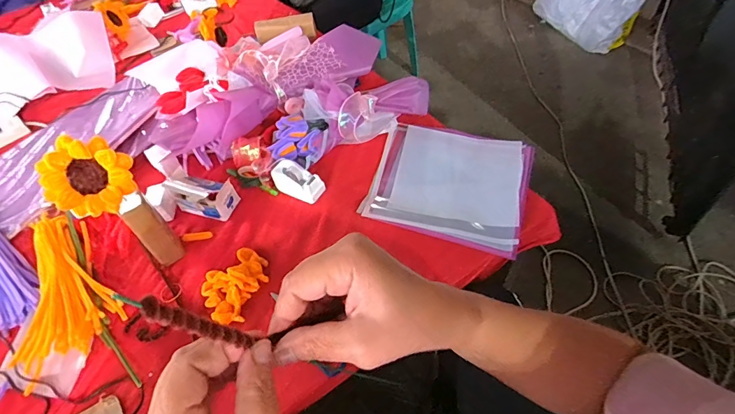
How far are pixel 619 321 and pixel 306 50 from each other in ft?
3.605

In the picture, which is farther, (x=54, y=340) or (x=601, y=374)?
(x=54, y=340)

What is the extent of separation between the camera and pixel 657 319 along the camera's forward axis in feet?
3.526

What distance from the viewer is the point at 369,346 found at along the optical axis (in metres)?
0.235

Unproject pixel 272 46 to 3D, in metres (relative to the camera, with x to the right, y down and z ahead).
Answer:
(-0.246, -0.414, 1.039)

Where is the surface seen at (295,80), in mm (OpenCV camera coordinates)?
(-161, -286, 907)

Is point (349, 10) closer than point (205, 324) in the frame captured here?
No

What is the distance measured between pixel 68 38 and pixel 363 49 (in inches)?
35.42

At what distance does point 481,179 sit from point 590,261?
0.651 m

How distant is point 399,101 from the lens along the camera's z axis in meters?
0.926

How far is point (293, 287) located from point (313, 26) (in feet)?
3.254

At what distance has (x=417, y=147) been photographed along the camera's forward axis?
33.52 inches

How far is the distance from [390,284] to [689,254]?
1325mm

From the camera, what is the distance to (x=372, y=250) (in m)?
0.247

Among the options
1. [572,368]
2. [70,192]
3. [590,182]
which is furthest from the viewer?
[590,182]

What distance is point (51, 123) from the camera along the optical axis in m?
1.048

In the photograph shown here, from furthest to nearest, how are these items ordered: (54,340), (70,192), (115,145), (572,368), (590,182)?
(590,182) > (115,145) > (54,340) > (70,192) > (572,368)

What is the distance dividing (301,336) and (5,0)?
7.249 feet

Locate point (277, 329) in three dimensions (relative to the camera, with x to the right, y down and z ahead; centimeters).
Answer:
(-5.6, 7.6, 25.0)

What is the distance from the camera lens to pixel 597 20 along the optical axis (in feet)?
6.339

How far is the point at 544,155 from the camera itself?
145.5 centimetres

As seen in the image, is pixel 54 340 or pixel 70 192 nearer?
pixel 70 192

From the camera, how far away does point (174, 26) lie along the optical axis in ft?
4.506
